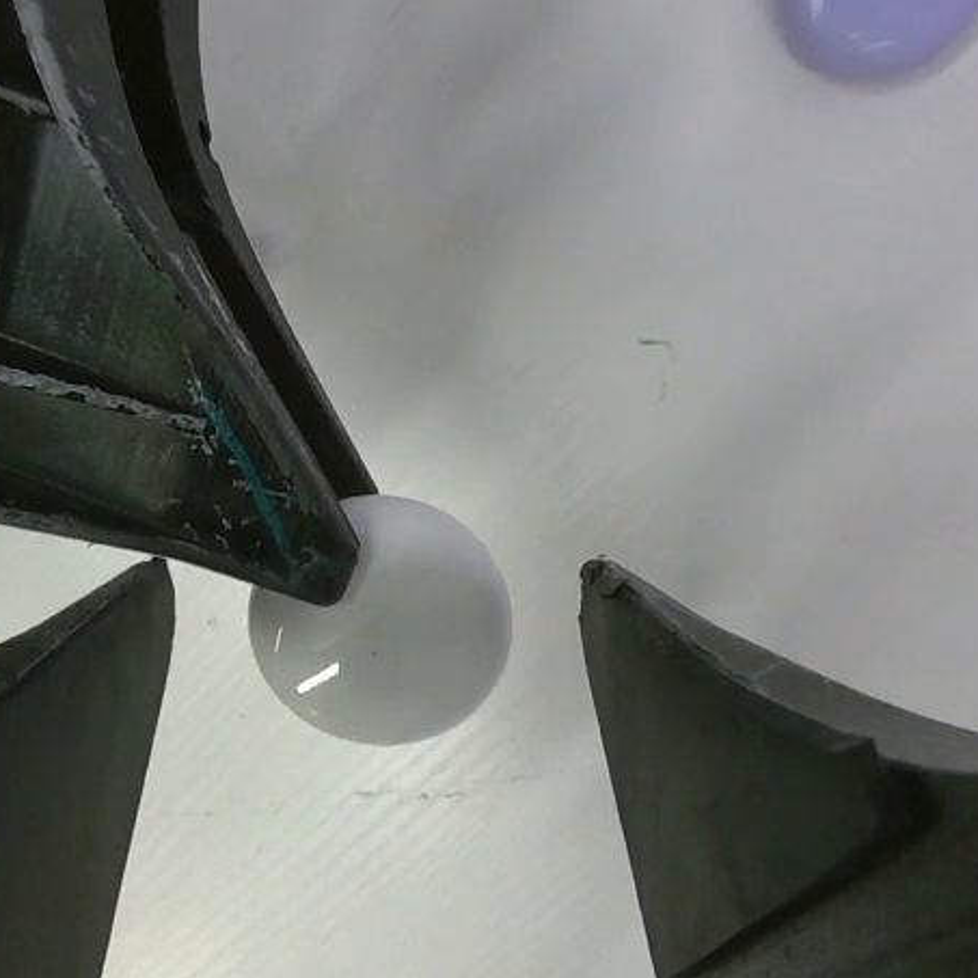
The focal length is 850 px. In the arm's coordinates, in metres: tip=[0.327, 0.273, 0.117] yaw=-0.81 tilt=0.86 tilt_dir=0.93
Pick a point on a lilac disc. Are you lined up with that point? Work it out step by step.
Lilac disc: at (858, 20)
Spot straight below the gripper: (376, 577)
Offset right in the image ≈ 0.103 m
Offset up in the image ≈ 0.126 m
Image right, in the arm's axes = (cos(yaw), sin(yaw)) = (cos(-0.81), sin(-0.81)) = (0.689, -0.724)
Image up, in the arm's axes = (-sin(yaw), cos(yaw)) = (0.724, 0.689)
Move = offset right · image right + offset up · image up = 0.103 · (0.689, -0.724) + 0.126 · (0.724, 0.689) = (0.162, 0.012) m
Target = tip + move = (0.327, 0.273) + (0.162, 0.012) = (0.489, 0.285) m
Length of the move = √(0.162² + 0.012²) = 0.162 m
Lined up (within 0.02 m)? 0.162 ≥ 0.02, so no
